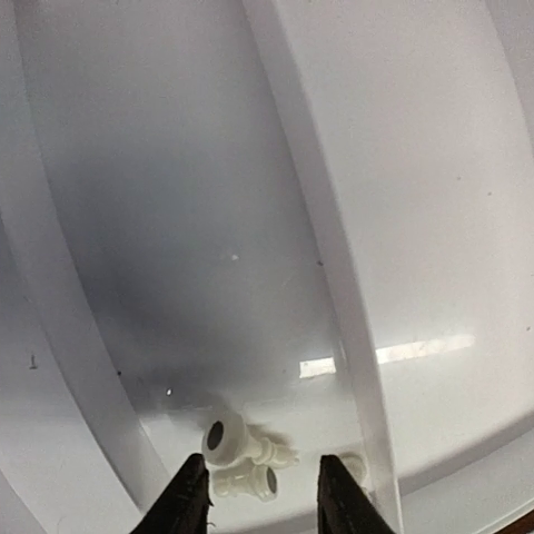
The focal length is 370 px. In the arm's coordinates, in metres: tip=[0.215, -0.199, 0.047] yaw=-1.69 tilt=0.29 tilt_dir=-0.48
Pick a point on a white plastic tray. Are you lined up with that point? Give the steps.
White plastic tray: at (167, 208)
Where the gripper would land: (254, 411)
Gap right in the image ≈ -0.027 m
Gap up in the image ≈ 0.070 m
Image right, in the arm's axes = (cos(yaw), sin(yaw)) = (cos(-1.69), sin(-1.69)) = (-0.119, -0.993)
Image up, in the arm's axes = (-sin(yaw), cos(yaw)) = (0.993, -0.119)
Move = gap right × image right + gap up × image up = -0.027 × (-0.119, -0.993) + 0.070 × (0.993, -0.119) = (0.073, 0.018) m
New position = tip + move = (0.215, -0.199) + (0.073, 0.018) = (0.288, -0.181) m
Distance to move = √(0.073² + 0.018²) = 0.075 m
Lined up (within 0.02 m)? 0.075 ≥ 0.02, so no
